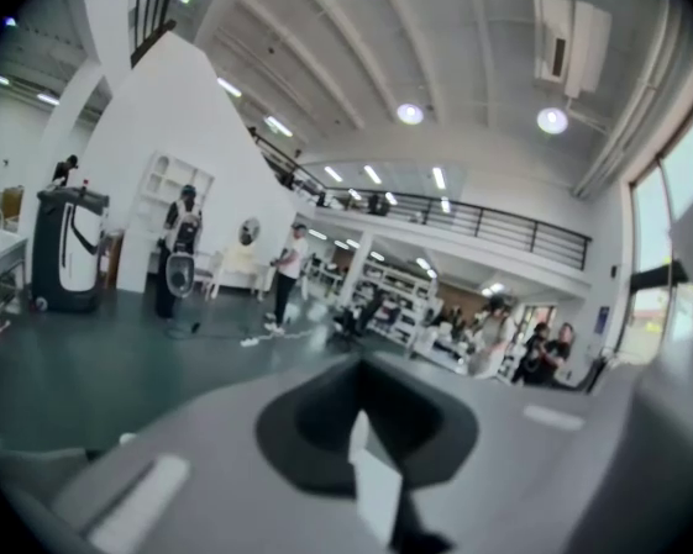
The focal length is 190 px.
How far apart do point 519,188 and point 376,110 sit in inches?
181.86

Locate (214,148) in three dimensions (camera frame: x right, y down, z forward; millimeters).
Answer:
(-2069, -1933, 2167)

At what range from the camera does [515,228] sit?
2.944m

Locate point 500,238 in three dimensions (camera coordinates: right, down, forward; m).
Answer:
(3.216, -0.762, 3.130)

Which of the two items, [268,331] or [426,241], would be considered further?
[426,241]

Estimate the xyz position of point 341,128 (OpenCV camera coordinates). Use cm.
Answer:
(-23.9, -541.1, 565.2)

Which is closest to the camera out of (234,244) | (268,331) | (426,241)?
(268,331)

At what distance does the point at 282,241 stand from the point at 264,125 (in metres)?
5.700

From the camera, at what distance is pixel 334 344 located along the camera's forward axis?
9.731 feet

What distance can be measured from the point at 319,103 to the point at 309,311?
644.1cm

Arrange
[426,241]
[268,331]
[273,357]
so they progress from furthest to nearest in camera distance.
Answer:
[426,241]
[268,331]
[273,357]

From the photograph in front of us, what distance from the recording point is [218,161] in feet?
7.533

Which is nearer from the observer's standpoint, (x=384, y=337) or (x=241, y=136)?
(x=241, y=136)

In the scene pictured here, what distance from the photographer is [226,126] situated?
2.139 m

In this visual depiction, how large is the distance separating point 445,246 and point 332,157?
506.6 centimetres

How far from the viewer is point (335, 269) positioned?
7.712 metres

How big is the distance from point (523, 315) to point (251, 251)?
8974mm

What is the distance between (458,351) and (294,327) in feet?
8.068

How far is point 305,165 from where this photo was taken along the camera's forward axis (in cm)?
676.8

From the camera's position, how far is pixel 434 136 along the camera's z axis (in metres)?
3.995

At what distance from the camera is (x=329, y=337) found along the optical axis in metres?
3.183

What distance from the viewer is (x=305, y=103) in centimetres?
468.2

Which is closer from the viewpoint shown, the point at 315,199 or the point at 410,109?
the point at 410,109
